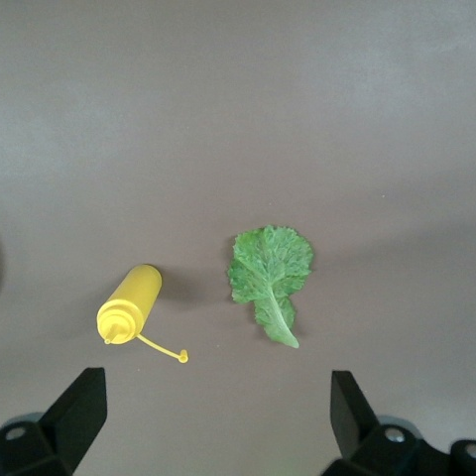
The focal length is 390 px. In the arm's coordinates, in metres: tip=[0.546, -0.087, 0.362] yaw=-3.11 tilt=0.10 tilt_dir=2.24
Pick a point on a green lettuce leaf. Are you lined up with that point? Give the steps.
Green lettuce leaf: at (268, 270)
Where the gripper would land: (220, 231)
Gap right in the picture ≈ 0.062 m
Gap up in the picture ≈ -0.052 m
Picture right, in the arm's axes = (cos(yaw), sin(yaw)) = (cos(-3.11), sin(-3.11)) = (-1.000, -0.032)
Picture up, in the arm's axes = (-sin(yaw), cos(yaw)) = (0.032, -1.000)
Move = gap right * picture right + gap up * picture up = 0.062 * (-1.000, -0.032) + (-0.052) * (0.032, -1.000) = (-0.064, 0.050) m
New position = tip + move = (0.546, -0.087) + (-0.064, 0.050) = (0.482, -0.037) m
Distance to move = sqrt((-0.064)^2 + 0.050^2) = 0.081 m
Lined up (within 0.02 m)? 0.081 >= 0.02, so no
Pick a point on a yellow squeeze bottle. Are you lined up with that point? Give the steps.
Yellow squeeze bottle: at (122, 316)
Where the gripper would land: (220, 231)
Gap right in the picture ≈ -0.100 m
Gap up in the picture ≈ -0.058 m
Picture right, in the arm's axes = (cos(yaw), sin(yaw)) = (cos(-3.11), sin(-3.11)) = (-1.000, -0.032)
Picture up, in the arm's axes = (-sin(yaw), cos(yaw)) = (0.032, -1.000)
Move = gap right * picture right + gap up * picture up = -0.100 * (-1.000, -0.032) + (-0.058) * (0.032, -1.000) = (0.098, 0.061) m
New position = tip + move = (0.546, -0.087) + (0.098, 0.061) = (0.644, -0.026) m
Distance to move = sqrt(0.098^2 + 0.061^2) = 0.115 m
Lined up (within 0.02 m)? 0.115 >= 0.02, so no
